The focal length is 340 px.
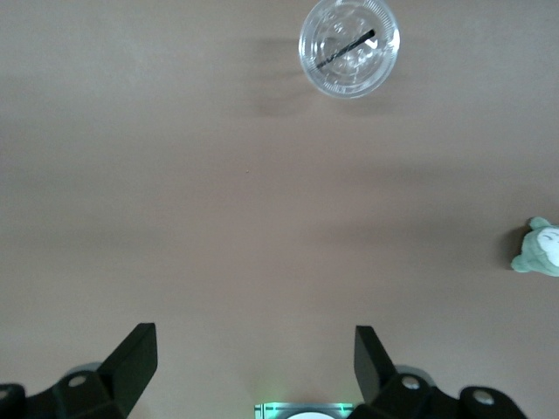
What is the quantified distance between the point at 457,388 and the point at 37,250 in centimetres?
79.8

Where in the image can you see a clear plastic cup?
(349,48)

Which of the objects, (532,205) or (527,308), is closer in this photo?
(532,205)

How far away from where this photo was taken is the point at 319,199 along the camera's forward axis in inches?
20.67

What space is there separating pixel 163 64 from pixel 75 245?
32.6cm

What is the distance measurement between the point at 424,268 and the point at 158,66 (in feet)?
1.689

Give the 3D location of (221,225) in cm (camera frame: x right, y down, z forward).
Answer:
(-9.6, 2.4, 53.9)

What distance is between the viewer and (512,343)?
0.610 m

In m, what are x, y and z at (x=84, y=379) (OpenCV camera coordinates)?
(-0.064, 0.054, 0.108)

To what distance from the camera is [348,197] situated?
1.720 ft

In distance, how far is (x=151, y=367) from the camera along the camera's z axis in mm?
146

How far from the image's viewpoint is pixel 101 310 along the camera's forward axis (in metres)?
0.590

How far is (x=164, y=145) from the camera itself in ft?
1.641

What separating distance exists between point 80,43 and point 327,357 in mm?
637

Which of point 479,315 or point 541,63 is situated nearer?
point 541,63

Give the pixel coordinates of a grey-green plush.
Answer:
(537, 248)

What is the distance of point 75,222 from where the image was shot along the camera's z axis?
21.21 inches

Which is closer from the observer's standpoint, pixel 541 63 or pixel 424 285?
pixel 541 63

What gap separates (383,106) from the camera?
48.1 cm
